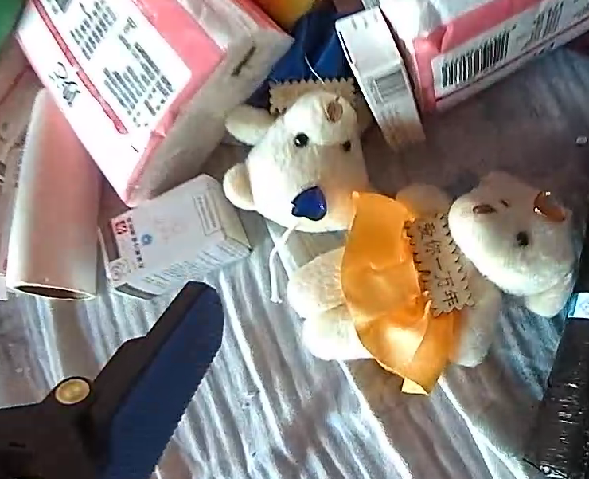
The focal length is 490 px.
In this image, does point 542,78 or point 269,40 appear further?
point 542,78

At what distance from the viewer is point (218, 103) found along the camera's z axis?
0.603 ft

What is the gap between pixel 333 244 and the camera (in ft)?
0.687

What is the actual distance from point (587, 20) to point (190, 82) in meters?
0.171

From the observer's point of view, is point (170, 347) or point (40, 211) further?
point (40, 211)

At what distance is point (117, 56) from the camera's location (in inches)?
6.75

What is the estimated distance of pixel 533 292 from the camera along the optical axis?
16.0 centimetres

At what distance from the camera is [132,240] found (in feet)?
0.674

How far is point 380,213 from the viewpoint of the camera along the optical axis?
17.4cm

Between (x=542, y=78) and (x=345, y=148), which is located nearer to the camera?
(x=345, y=148)

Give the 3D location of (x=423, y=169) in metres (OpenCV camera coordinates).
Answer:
(0.057, -0.031, 0.210)

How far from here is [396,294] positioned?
16.8 cm

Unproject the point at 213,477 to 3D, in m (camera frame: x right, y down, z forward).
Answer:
(-0.041, 0.106, 0.199)

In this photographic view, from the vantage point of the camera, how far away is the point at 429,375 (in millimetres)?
163

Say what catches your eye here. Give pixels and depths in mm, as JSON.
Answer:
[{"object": "orange ribbon", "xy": [414, 257], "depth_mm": 172}]

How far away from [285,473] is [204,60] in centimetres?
16.4

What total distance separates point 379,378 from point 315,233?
2.62 inches

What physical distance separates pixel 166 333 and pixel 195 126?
0.354 ft
